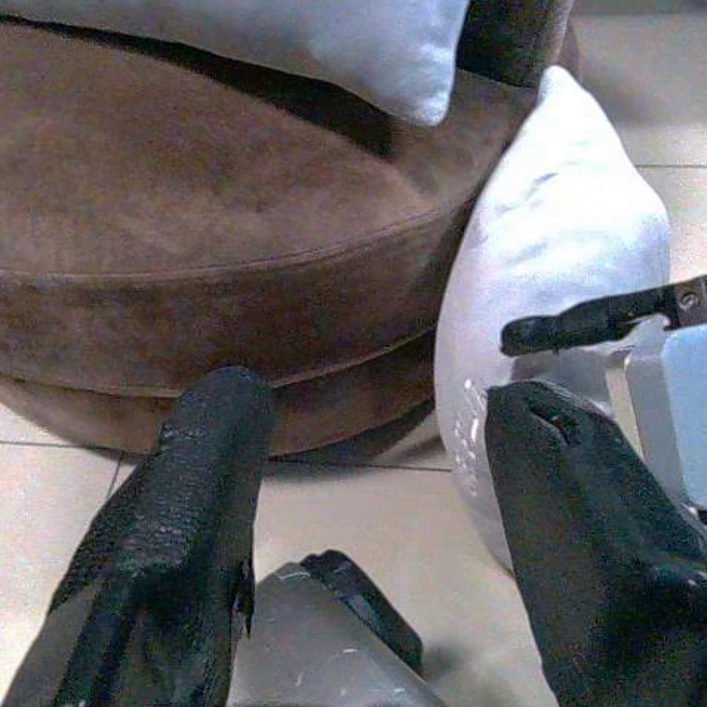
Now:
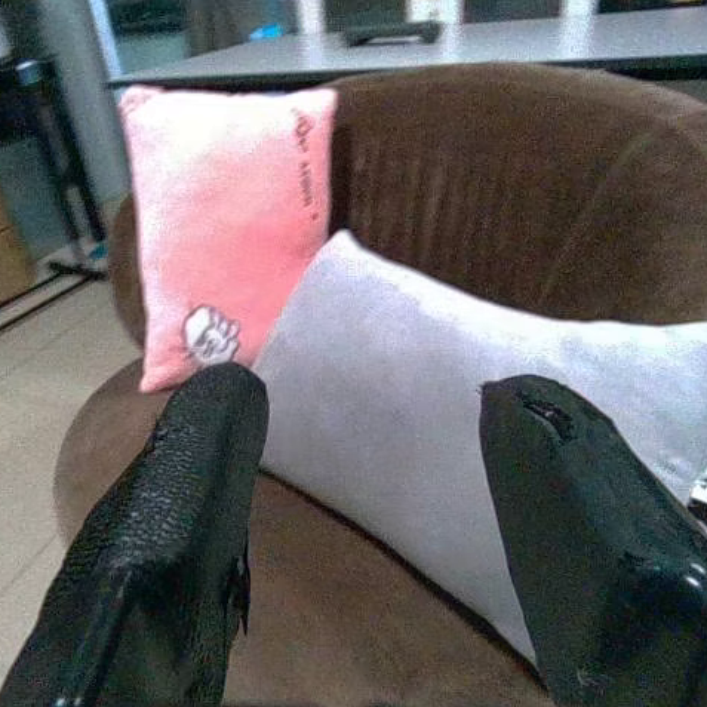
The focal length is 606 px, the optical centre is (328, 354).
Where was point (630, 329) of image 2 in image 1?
out of view
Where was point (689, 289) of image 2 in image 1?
out of view
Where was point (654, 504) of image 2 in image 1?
on the gripper
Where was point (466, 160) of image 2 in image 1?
out of view
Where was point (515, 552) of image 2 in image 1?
on the gripper
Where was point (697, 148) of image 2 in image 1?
out of view
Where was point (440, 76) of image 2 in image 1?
out of view
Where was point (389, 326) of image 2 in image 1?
out of view
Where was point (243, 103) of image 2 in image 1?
out of view
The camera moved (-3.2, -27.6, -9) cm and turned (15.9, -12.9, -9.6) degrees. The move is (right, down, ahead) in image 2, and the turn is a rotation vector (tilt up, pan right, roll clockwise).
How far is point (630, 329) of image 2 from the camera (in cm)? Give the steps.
In image 1: out of view, so can't triangulate
Depth by eye ~ 45.1 cm
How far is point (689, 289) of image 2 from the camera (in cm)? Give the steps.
In image 1: out of view, so can't triangulate
Depth by eye ~ 49.5 cm
